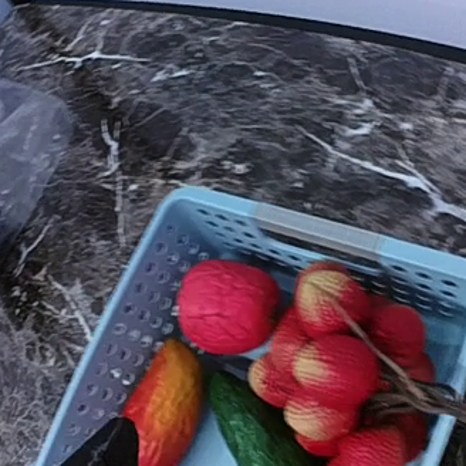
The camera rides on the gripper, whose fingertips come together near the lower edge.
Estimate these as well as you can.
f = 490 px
left or right from the fingertips to the red berries near (348, 380) ... right
approach-axis distance from fingertips to the red berries near (348, 380) ... 3 in
forward reach from fingertips to the light-blue basket near (326, 236) ... 7 in
